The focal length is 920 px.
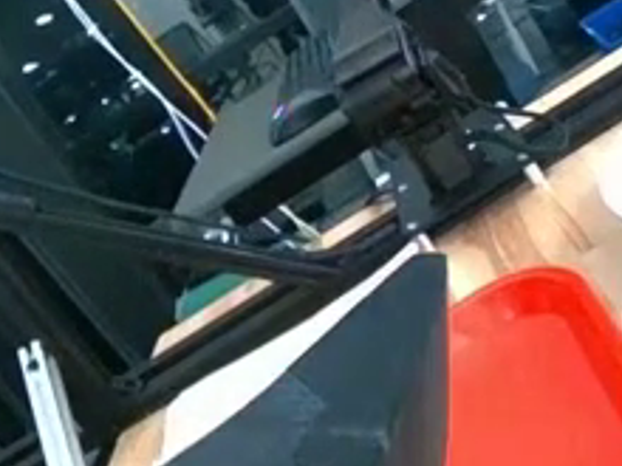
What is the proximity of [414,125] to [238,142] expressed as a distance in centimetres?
63.4

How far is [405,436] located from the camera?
0.071 metres

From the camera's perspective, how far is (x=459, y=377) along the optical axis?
54.8cm

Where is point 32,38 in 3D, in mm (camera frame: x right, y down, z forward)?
(-1069, -766, 3690)

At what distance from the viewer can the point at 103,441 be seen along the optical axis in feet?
2.731

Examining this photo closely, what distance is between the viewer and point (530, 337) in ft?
1.749

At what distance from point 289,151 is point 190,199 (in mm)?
176

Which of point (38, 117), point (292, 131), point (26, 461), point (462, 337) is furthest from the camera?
point (38, 117)

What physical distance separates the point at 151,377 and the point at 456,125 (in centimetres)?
35.2

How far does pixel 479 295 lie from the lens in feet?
1.891

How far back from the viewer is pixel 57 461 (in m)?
0.769

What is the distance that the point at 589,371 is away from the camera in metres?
0.470

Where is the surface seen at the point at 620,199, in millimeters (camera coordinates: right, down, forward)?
(196, -21, 561)

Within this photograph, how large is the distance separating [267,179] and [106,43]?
2745 millimetres

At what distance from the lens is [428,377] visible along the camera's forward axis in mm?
80

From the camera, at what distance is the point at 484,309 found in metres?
0.573

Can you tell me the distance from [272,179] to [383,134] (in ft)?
1.287

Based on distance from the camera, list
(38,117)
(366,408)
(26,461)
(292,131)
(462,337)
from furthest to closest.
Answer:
(38,117), (292,131), (26,461), (462,337), (366,408)

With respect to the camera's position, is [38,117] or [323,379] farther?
[38,117]

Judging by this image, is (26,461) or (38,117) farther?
(38,117)

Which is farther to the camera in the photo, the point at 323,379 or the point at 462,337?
the point at 462,337

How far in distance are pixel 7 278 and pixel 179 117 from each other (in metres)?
2.856

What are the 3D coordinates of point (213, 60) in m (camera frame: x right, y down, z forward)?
(-0.376, -0.686, 3.671)
